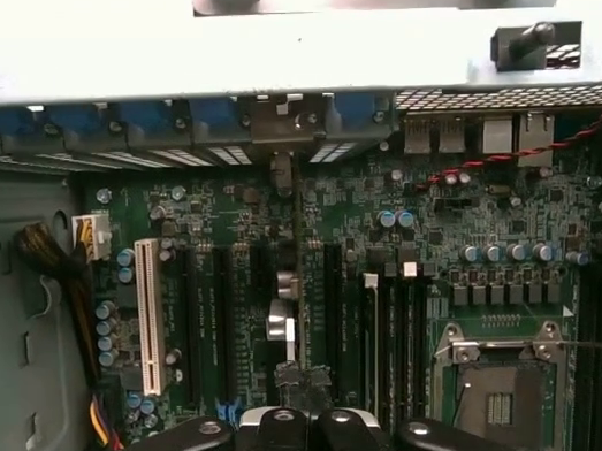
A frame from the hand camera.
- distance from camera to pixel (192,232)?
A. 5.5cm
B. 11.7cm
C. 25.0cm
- C
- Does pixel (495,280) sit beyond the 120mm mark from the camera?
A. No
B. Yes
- B
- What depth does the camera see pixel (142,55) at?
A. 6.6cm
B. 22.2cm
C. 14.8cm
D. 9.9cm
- D
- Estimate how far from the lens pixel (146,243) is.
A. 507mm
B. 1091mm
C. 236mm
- C
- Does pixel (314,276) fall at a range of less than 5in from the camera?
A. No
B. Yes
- A
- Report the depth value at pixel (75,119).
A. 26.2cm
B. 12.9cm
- B
